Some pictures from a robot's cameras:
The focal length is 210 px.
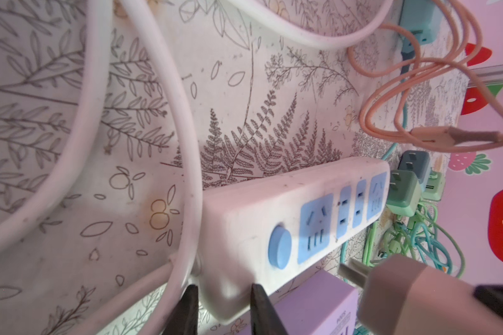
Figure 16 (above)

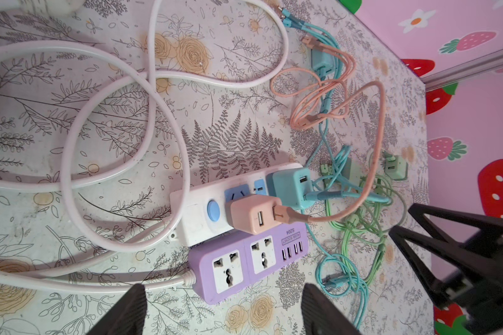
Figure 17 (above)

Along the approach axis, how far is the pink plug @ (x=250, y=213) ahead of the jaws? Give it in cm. 9.4
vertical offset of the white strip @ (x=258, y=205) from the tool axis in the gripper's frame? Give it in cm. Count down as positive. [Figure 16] -3.5
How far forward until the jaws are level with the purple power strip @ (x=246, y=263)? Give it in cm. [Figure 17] 10.8
